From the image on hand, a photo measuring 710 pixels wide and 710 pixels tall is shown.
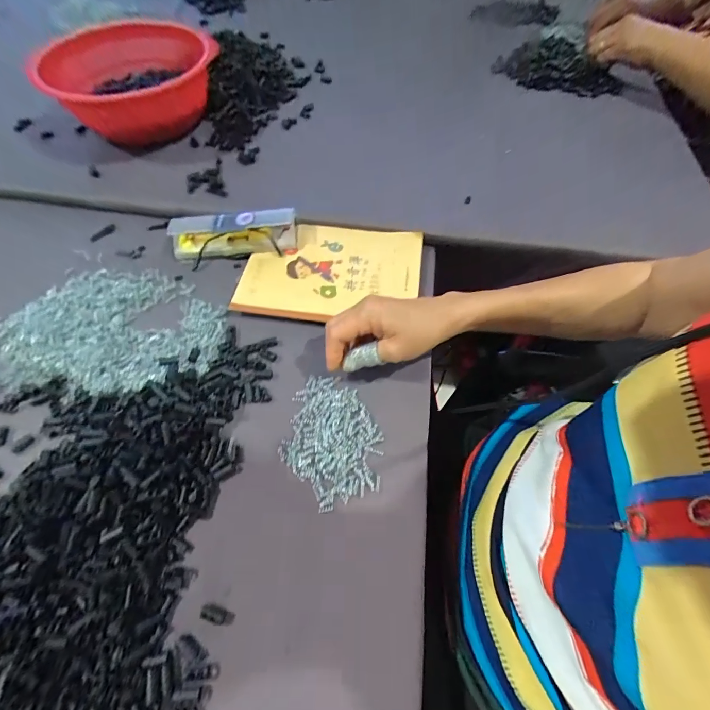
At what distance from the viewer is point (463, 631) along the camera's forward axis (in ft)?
0.984

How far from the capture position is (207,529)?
1.006ft

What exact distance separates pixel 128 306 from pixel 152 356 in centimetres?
8.4

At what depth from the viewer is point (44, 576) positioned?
27.1 centimetres

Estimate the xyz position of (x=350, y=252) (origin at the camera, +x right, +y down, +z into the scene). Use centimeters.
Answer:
(-0.6, -12.8, 44.1)

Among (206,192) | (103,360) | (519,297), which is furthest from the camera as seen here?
(206,192)

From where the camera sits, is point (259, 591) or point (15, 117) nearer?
point (259, 591)

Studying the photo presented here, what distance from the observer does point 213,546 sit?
0.303 meters

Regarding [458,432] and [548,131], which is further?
[548,131]

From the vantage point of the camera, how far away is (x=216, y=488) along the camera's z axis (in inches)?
12.45

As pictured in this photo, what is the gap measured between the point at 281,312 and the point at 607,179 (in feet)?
2.173

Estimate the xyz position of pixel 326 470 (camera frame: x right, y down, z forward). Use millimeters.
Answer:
(-25, 104, 322)

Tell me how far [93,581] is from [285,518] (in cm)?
14.7

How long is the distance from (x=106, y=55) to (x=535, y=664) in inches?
37.20

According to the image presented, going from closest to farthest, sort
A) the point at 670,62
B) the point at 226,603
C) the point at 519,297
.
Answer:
the point at 226,603 → the point at 519,297 → the point at 670,62

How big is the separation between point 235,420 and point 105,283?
0.249 metres

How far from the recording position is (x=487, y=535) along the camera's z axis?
29.7 cm

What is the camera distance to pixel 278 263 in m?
0.431

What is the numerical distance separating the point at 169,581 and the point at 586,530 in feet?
1.004

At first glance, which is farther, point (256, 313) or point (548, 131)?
point (548, 131)

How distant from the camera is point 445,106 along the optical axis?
659 mm

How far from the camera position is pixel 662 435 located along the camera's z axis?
193 mm

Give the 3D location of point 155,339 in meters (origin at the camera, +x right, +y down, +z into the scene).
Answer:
(-0.220, -0.017, 0.391)
